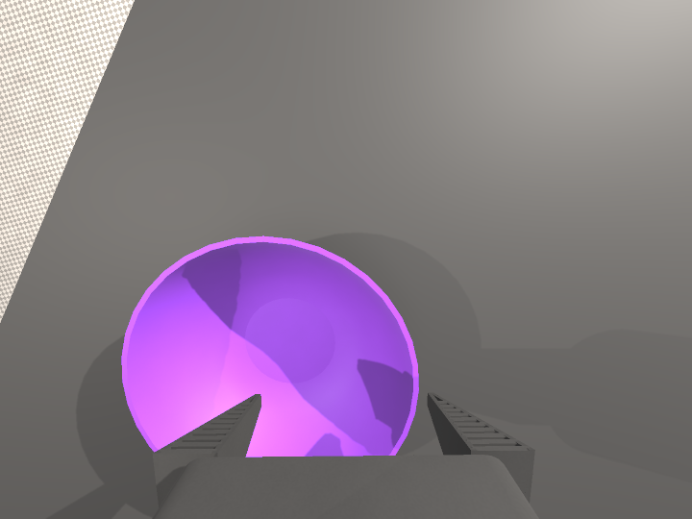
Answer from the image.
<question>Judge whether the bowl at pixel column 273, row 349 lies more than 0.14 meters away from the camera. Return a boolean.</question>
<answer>true</answer>
